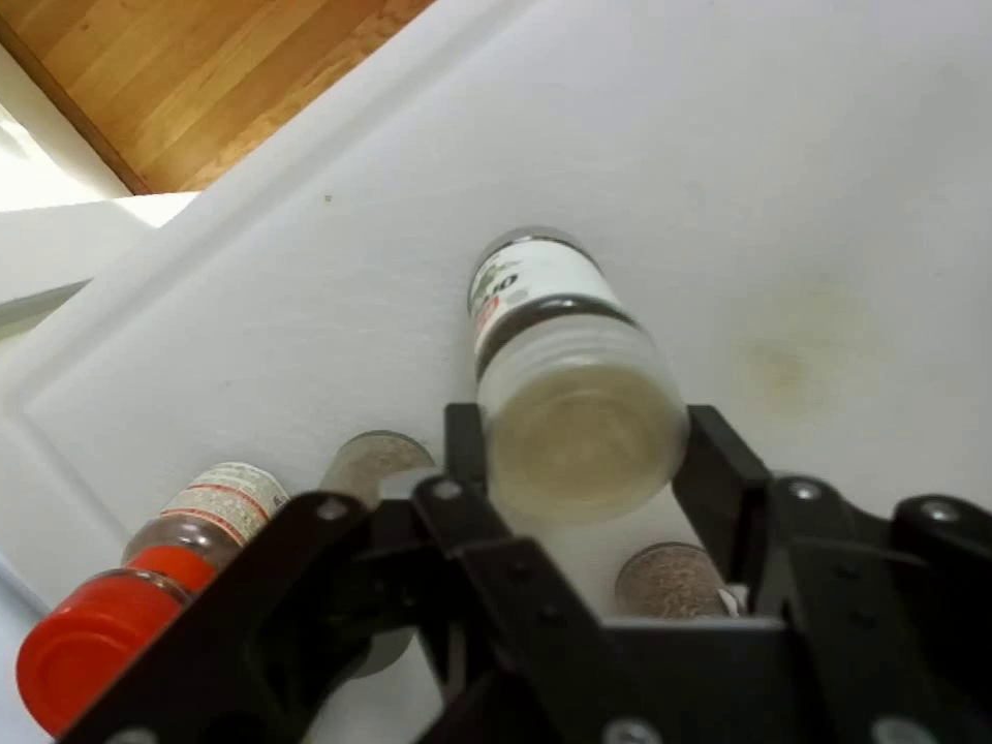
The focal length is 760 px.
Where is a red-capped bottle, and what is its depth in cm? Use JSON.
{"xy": [91, 641], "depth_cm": 19.8}
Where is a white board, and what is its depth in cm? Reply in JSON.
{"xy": [351, 270], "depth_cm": 28.0}
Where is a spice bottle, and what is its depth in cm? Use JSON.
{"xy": [541, 278], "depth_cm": 21.0}
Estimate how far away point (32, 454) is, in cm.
31.4
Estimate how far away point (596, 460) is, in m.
0.166
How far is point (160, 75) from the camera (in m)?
1.227
